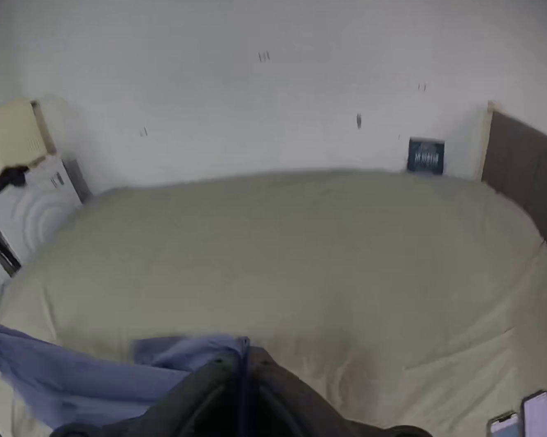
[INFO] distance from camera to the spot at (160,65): 814 mm
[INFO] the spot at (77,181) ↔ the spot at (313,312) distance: 1673 mm
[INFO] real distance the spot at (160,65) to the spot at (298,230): 918 mm
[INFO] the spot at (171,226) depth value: 689 mm
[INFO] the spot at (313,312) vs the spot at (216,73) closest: the spot at (313,312)
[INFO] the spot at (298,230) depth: 595 mm
